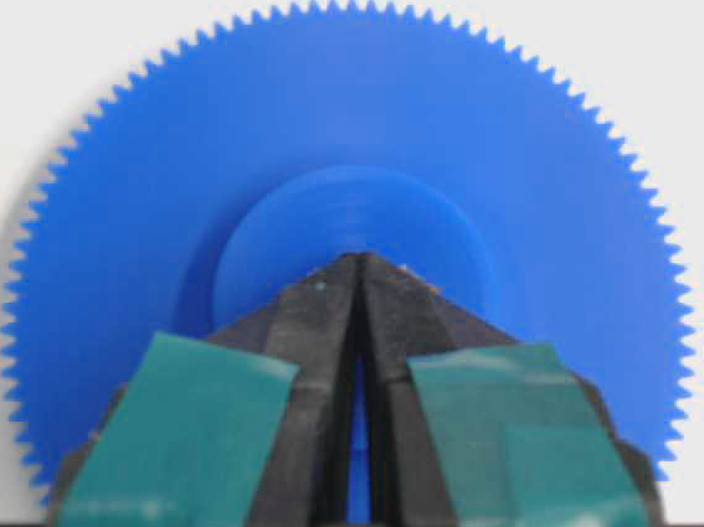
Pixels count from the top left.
Find the hub. Give the pixel, then the depth in cm. Don't guess: give "absent" if it isn't shown.
Answer: 354,233, 15.4 centimetres
Let me know the depth of pixel 663,309. Use cm.
Answer: 15.2
